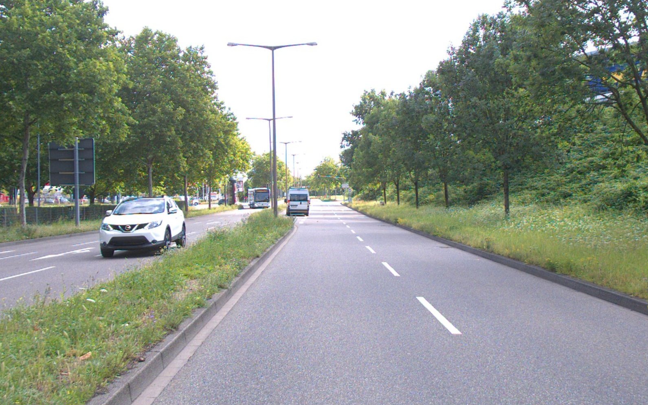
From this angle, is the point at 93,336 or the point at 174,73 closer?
the point at 93,336

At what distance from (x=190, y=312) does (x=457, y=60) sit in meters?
26.3

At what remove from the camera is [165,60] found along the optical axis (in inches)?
2180

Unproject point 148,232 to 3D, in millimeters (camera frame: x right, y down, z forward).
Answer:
(-5096, 815, 19206)

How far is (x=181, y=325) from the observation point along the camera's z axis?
7246mm

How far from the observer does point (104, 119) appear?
103 ft

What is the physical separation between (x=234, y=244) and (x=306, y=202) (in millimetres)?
46074

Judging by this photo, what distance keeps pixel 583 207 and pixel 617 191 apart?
149cm

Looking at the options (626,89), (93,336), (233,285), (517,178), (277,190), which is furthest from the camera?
(517,178)

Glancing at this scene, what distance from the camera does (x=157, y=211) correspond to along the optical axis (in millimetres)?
20279

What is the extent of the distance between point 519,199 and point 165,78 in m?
31.4

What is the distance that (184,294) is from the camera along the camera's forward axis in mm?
8871

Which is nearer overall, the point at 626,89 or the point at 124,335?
the point at 124,335

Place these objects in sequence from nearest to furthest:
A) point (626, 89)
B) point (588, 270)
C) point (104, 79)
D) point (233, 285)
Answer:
point (233, 285) < point (588, 270) < point (626, 89) < point (104, 79)

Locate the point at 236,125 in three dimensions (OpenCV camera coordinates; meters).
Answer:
(-9.47, -7.97, 71.27)

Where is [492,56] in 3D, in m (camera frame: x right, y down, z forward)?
(7.71, -6.37, 29.89)

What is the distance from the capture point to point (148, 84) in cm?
5310

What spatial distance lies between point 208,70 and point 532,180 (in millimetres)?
30339

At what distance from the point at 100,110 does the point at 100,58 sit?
3031mm

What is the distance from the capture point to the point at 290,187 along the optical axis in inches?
2587

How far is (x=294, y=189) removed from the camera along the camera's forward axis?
207 feet

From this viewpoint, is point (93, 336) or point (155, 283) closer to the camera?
point (93, 336)

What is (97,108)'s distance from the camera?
32025 millimetres
